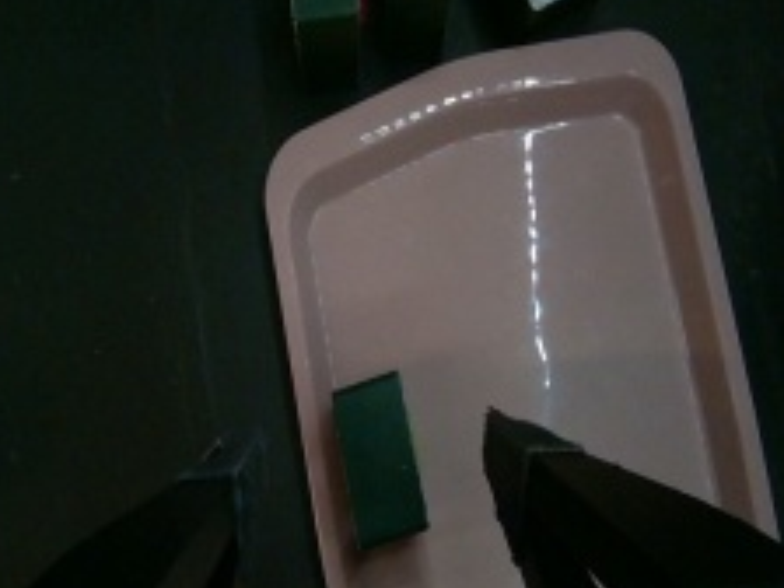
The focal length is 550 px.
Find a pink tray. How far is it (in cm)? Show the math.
Pixel: (530, 232)
Edges: (311, 482), (748, 400)
Apparent span = sqrt((748 - 311)^2 + (482 - 400)^2) = 445 px
Actual span ≈ 14.9 cm
Depth = focal length * actual span / apparent span = 550 * 14.9 / 445 = 18.4 cm
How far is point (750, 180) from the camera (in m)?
0.201
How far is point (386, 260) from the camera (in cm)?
19.7
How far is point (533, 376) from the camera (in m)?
0.194
